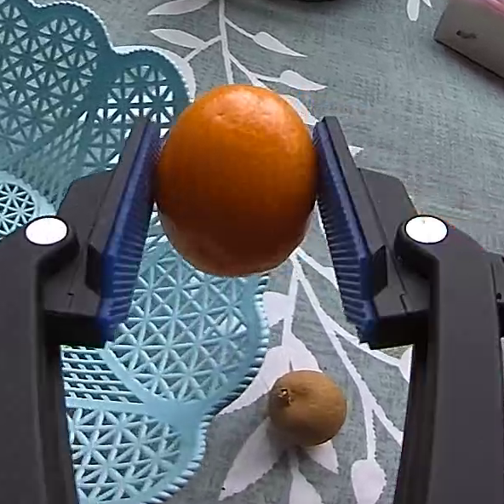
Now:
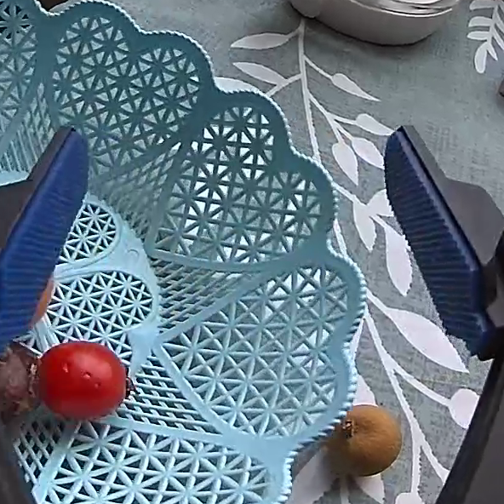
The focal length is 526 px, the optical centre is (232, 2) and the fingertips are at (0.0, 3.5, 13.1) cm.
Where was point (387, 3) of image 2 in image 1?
out of view
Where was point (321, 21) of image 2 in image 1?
out of view
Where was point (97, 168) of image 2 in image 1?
[11, 148]
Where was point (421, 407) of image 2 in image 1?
[369, 369]
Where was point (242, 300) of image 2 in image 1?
[159, 264]
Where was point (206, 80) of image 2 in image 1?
[102, 45]
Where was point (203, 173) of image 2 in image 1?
[111, 139]
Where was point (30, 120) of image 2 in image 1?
out of view
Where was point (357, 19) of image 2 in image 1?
out of view
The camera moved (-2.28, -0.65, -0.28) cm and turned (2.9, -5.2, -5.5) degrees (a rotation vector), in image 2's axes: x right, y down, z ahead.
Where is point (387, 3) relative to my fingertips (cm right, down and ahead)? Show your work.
Same point in image 1: out of view, so can't triangulate
Depth ≈ 36.6 cm
Right of the camera ≈ 11.2 cm
Down from the camera ≈ 0.1 cm
Offset = (right, down, depth) - fingertips = (11.2, 0.1, 36.6) - (0.0, 3.5, 13.1) = (11.2, -3.4, 23.5) cm
If I closed now, would that point be between the fingertips? no
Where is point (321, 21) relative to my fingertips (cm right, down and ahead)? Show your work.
Same point in image 1: out of view, so can't triangulate
Depth ≈ 38.8 cm
Right of the camera = (x - centre x) · depth / focal length = (321 - 232) · 38.8 / 526 = 6.6 cm
Down from the camera = (y - centre y) · depth / focal length = (21 - 2) · 38.8 / 526 = 1.4 cm
Offset = (right, down, depth) - fingertips = (6.6, 1.4, 38.8) - (0.0, 3.5, 13.1) = (6.6, -2.1, 25.7) cm
If I closed now, would that point be between the fingertips? no
